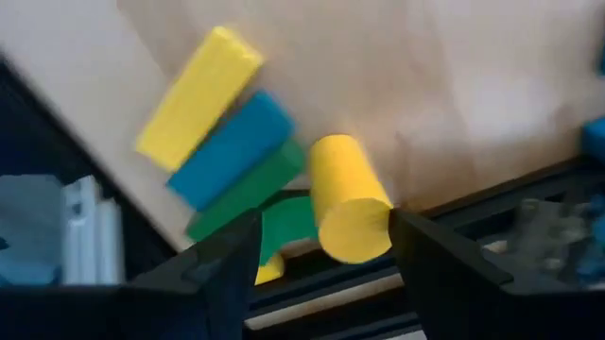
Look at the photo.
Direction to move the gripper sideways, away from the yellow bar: right.
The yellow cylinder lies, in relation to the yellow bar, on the right side of it in the image.
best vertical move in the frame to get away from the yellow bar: down
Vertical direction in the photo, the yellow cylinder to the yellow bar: up.
